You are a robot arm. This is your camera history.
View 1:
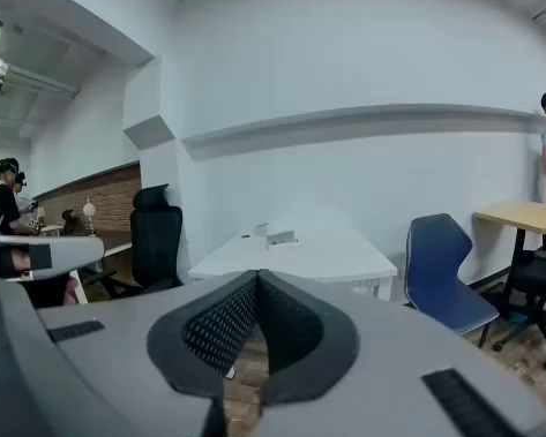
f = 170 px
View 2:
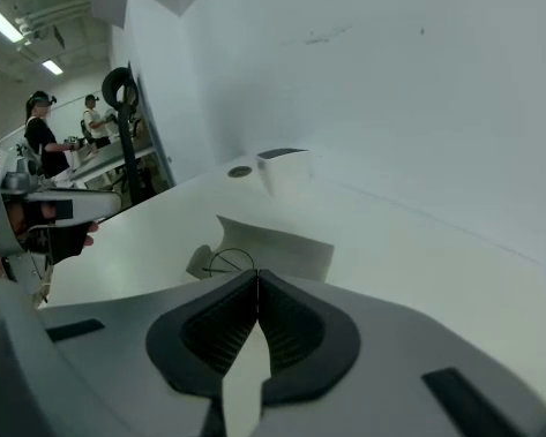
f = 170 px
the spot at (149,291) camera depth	20 centimeters
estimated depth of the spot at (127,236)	28 centimeters
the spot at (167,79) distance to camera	44 centimeters
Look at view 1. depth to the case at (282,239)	89 centimeters
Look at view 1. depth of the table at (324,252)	75 centimeters
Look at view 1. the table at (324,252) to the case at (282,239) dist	22 centimeters
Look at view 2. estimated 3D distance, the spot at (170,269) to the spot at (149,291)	4 centimeters
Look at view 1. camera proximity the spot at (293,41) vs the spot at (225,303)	The spot at (225,303)
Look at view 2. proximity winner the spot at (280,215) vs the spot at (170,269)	The spot at (170,269)
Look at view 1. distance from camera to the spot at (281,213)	110 centimeters
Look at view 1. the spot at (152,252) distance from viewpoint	92 centimeters
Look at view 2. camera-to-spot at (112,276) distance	21 centimeters
